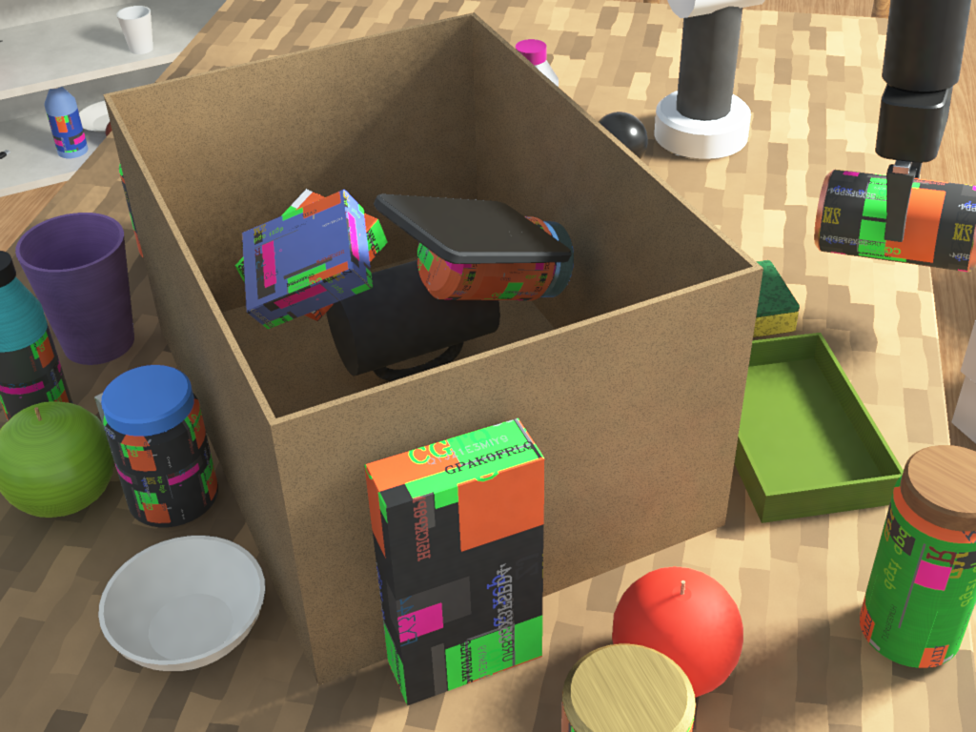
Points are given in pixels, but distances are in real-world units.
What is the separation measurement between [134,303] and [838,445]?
601mm

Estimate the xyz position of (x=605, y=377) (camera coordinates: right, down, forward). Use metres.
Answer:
(0.068, 0.007, 0.714)

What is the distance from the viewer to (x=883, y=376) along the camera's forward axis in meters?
0.978

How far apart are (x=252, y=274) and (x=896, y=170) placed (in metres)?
0.468

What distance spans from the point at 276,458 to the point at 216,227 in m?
0.415

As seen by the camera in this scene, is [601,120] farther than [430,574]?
Yes

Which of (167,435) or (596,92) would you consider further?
(596,92)

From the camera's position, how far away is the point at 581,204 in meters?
0.909

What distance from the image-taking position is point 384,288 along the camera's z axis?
900 mm

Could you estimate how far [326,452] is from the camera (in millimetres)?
651

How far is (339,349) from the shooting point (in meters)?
0.939

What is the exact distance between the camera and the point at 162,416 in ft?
2.642

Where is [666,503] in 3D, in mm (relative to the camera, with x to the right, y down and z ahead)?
(118, 91, 814)

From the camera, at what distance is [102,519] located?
0.877 meters

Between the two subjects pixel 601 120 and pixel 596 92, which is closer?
pixel 601 120

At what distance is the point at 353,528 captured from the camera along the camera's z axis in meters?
0.695

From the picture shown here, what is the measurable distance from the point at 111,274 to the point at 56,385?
0.325 feet
